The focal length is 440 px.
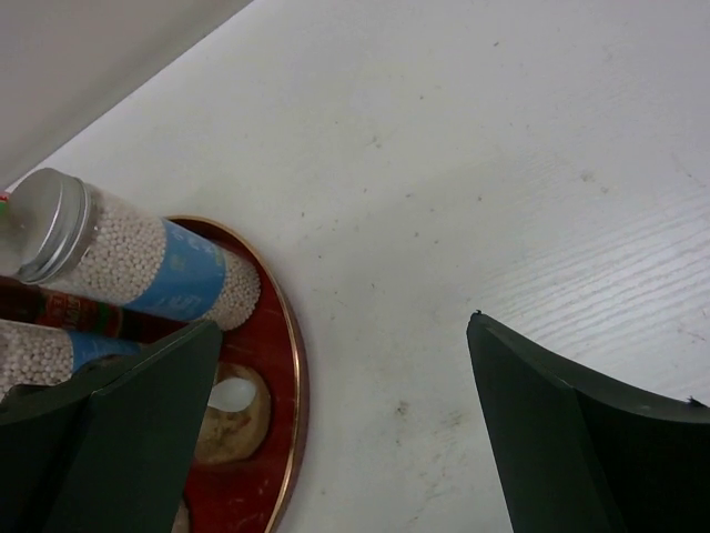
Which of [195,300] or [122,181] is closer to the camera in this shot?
[195,300]

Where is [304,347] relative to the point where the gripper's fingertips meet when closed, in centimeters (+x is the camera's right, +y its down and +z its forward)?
(-3.1, 3.3, 14.8)

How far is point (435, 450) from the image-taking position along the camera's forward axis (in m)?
0.243

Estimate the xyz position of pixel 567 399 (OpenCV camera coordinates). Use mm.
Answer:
(38, 23, 78)

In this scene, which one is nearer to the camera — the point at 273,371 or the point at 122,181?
the point at 273,371

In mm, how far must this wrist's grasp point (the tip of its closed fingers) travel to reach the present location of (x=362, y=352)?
134

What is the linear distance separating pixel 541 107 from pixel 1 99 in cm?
58.4

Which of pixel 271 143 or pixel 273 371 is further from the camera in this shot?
pixel 271 143

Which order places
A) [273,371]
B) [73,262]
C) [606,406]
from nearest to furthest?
[606,406], [73,262], [273,371]

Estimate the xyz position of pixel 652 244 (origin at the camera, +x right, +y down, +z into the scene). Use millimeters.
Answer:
(154, -13, 225)

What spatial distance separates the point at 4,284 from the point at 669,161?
41.6 cm

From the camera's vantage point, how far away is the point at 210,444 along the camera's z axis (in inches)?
11.23

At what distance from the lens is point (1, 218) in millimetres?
219

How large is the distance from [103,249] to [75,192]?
0.097 feet

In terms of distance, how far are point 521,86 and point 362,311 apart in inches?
7.13

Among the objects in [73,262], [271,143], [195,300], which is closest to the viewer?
[73,262]

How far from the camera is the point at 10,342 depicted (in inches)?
9.05

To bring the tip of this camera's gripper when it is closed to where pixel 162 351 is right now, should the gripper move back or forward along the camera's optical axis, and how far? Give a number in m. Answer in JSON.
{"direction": "back", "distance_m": 0.039}

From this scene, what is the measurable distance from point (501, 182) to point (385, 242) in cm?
8.3

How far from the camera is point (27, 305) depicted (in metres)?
0.296

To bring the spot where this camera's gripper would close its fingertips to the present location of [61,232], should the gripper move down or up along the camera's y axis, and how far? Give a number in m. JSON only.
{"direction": "up", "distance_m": 0.037}

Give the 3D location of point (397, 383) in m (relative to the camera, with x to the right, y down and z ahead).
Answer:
(0.025, 0.068, 0.264)

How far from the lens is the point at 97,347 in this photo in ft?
0.897

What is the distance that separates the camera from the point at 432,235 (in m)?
0.281

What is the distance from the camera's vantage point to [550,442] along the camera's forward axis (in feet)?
0.280

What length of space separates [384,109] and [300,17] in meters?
0.157

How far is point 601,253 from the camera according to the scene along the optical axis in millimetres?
234
